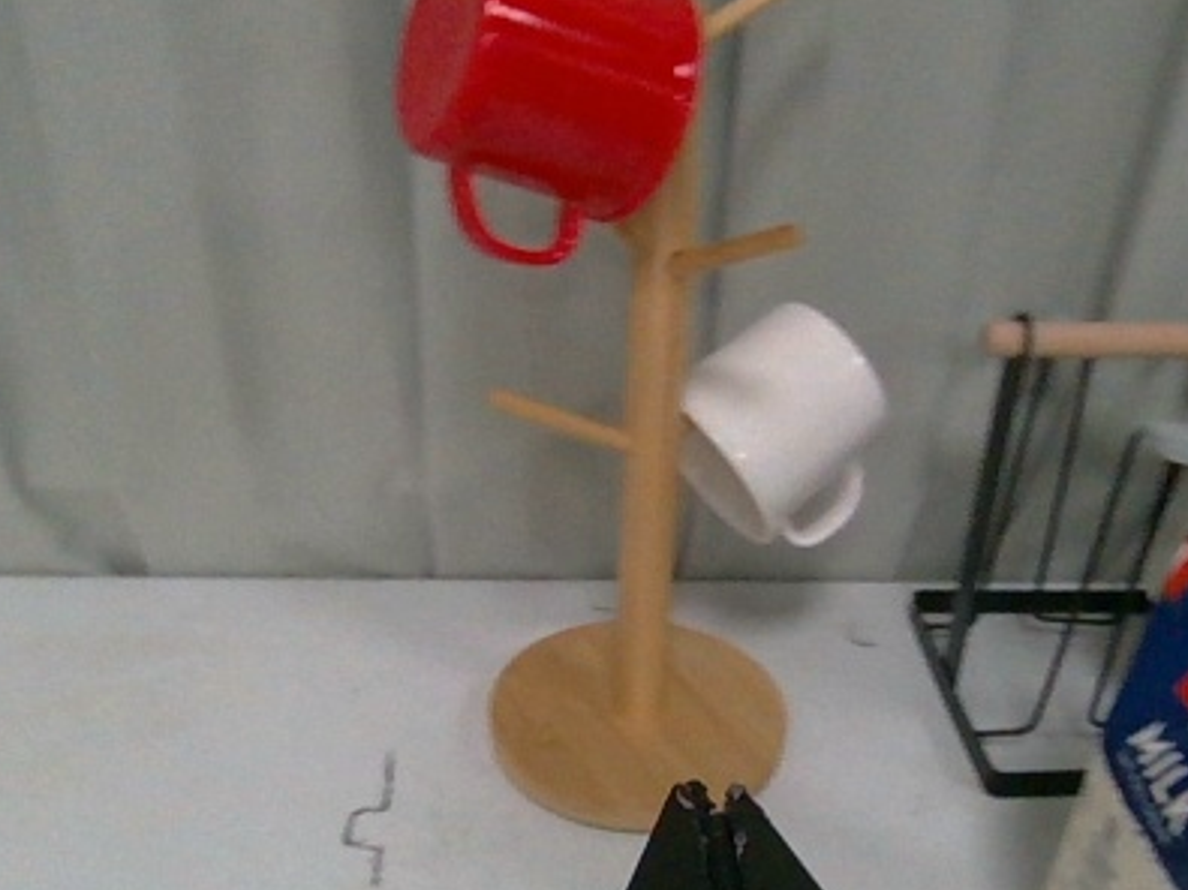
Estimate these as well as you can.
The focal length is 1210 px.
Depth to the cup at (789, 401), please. That's 0.439 meters.
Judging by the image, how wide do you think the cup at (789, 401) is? My estimate is 0.083 meters.
